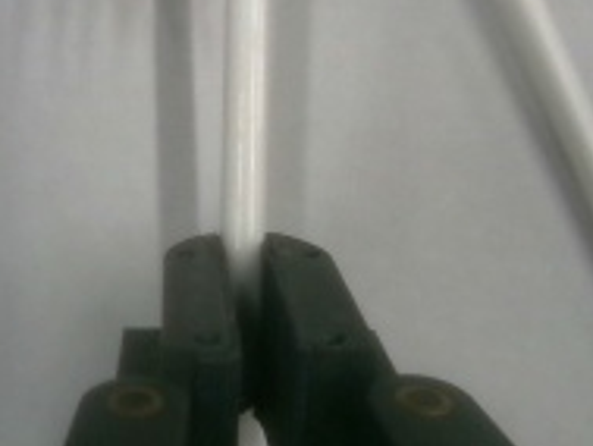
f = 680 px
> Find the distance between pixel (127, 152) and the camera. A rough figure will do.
From the viewpoint of this photo, pixel (127, 152) is 12 centimetres away.
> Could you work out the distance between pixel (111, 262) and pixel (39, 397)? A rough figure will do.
A straight line from pixel (111, 262) to pixel (39, 397) would be 3 centimetres long.
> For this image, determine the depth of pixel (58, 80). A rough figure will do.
Pixel (58, 80) sits 11 centimetres from the camera.
